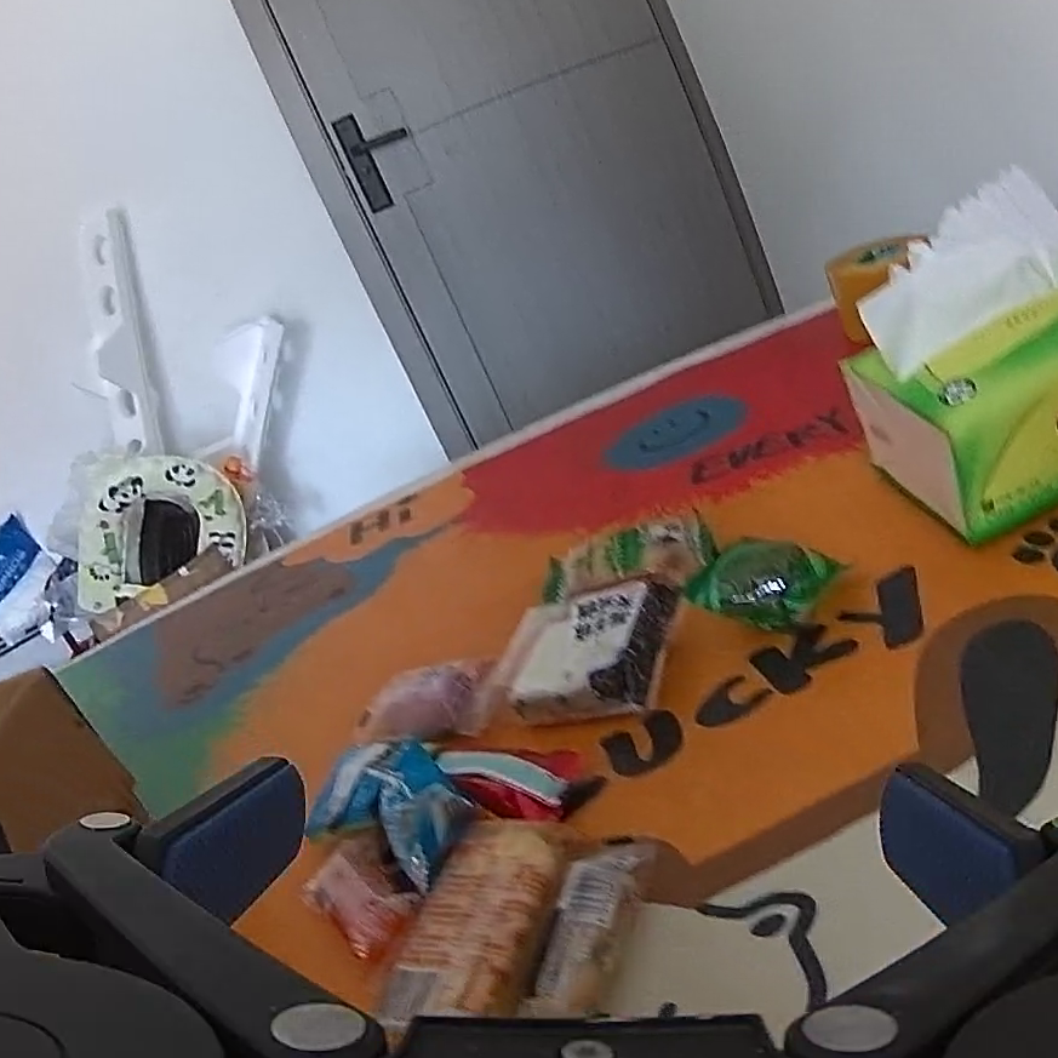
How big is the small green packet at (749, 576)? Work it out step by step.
Physical size ~ 4.4 cm
Edges: (709, 563), (818, 599)
Apparent size = sqrt((818 - 709)**2 + (599 - 563)**2) = 115 px
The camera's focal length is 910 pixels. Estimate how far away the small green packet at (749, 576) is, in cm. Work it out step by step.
Depth = focal length * physical size / apparent size = 910 * 4.4 / 115 = 34.8 cm
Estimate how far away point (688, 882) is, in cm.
26.0
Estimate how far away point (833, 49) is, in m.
1.19
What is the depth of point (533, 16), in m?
1.72
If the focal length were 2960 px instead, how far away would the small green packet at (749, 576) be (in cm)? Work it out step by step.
Depth = focal length * physical size / apparent size = 2960 * 4.4 / 115 = 113.3 cm
